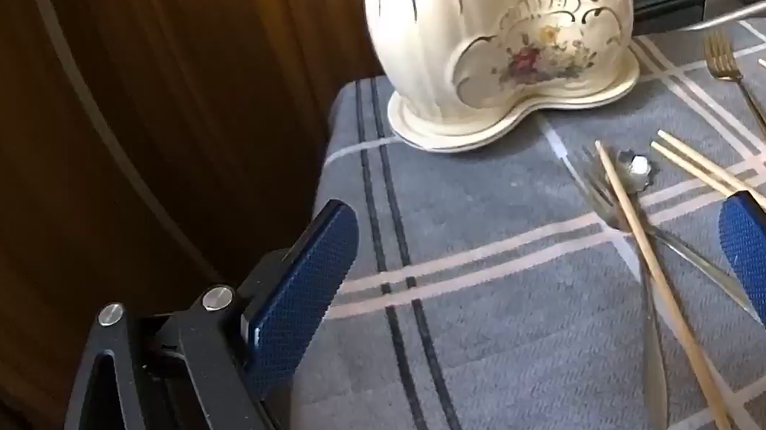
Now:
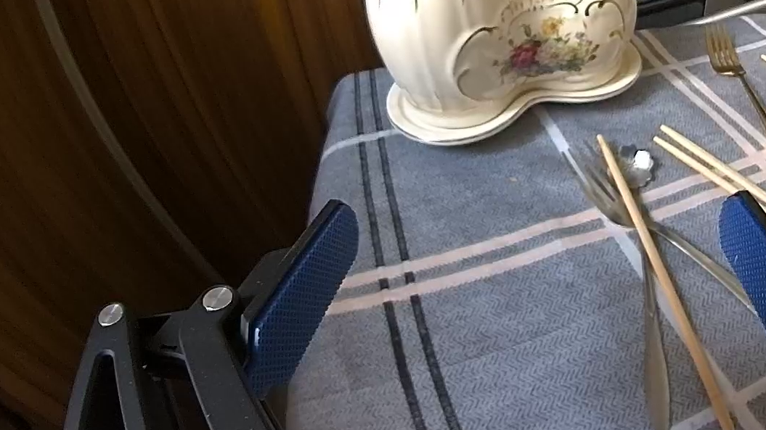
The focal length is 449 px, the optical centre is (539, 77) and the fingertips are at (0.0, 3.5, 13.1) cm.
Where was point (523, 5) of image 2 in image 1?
[521, 13]
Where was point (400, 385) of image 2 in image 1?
[402, 387]
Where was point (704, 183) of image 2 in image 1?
[702, 188]
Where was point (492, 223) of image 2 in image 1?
[493, 227]
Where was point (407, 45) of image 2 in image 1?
[407, 54]
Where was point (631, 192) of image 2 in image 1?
[629, 197]
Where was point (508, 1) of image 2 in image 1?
[506, 10]
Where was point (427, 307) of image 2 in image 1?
[428, 310]
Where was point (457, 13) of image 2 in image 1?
[455, 22]
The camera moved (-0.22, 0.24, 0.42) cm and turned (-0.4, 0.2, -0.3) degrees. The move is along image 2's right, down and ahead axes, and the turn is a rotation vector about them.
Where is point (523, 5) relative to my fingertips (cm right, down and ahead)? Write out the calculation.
Match in image 1: (521, 13)
Lens distortion: small
Without the rotation = (521, 13) rotated by (0.4, -0.2, 0.3) degrees = (520, 10)
Shift in y = 10 - 5 = 5 px, too small to triangulate
Depth by eye ~ 24.8 cm
Right of the camera = (x - centre x) * depth / focal length = (523 - 539) * 24.8 / 449 = -0.9 cm
Down from the camera = (y - centre y) * depth / focal length = (5 - 77) * 24.8 / 449 = -4.0 cm
Offset = (right, down, depth) - fingertips = (-0.9, -4.0, 24.8) - (0.0, 3.5, 13.1) = (-0.9, -7.5, 11.7) cm
Between the fingers? no
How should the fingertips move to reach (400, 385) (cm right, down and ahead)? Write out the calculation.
Match in image 1: (402, 387)
Lens distortion: too large to triangulate
Depth by eye ~ 15.8 cm
Right of the camera ~ -6.2 cm
Down from the camera ~ 13.7 cm
Offset = (right, down, depth) - fingertips = (-6.2, 13.7, 15.8) - (0.0, 3.5, 13.1) = (-6.2, 10.2, 2.7) cm
Between the fingers? no
